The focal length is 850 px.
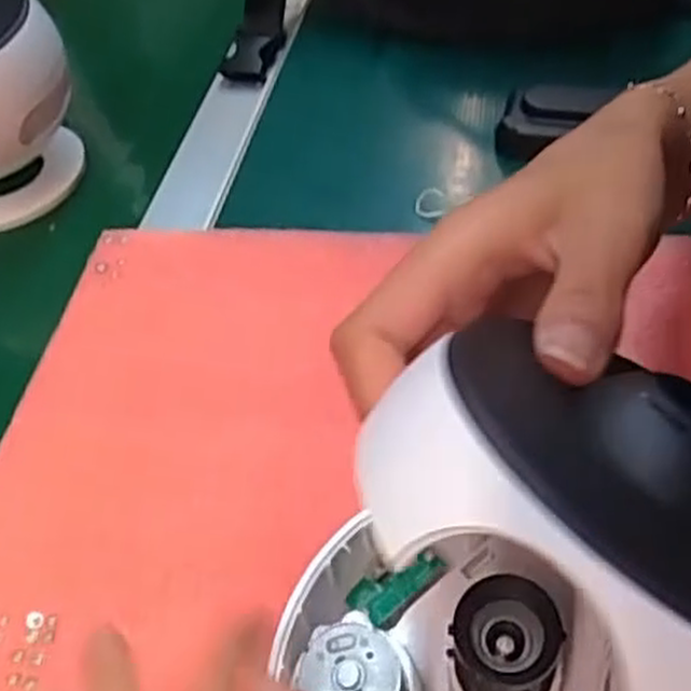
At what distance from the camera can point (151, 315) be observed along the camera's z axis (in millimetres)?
410

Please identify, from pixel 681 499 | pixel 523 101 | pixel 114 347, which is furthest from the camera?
pixel 523 101

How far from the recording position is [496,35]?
20.26 inches

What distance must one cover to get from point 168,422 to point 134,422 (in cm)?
1.5

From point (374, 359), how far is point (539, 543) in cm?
8.3

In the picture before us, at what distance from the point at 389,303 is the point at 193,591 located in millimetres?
169

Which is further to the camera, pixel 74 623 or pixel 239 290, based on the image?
pixel 239 290

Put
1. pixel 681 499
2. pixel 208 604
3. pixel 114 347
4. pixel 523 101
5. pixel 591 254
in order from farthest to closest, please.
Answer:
pixel 523 101 → pixel 114 347 → pixel 208 604 → pixel 591 254 → pixel 681 499

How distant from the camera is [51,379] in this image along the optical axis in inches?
15.53

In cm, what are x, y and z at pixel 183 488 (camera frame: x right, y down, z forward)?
(-6.4, 5.7, 35.5)

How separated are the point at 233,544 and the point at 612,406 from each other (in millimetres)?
204

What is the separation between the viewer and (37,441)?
374 millimetres

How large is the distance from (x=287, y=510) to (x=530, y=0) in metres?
0.334

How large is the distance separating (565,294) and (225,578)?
19.2cm

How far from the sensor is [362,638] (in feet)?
0.689

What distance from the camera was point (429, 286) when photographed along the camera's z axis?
212mm

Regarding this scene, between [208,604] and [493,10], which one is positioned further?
[493,10]

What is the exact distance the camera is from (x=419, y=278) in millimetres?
212

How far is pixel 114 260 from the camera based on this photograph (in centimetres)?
43.9

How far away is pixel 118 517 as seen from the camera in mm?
349

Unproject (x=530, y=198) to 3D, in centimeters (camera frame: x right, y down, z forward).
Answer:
(4.8, -3.8, 21.7)

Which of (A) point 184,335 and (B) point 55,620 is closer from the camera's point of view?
(B) point 55,620

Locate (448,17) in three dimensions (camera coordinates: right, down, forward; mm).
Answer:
(65, -206, 515)
